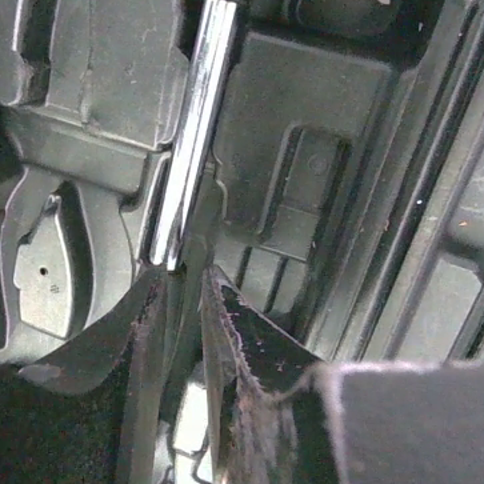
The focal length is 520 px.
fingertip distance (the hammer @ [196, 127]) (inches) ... 1.7
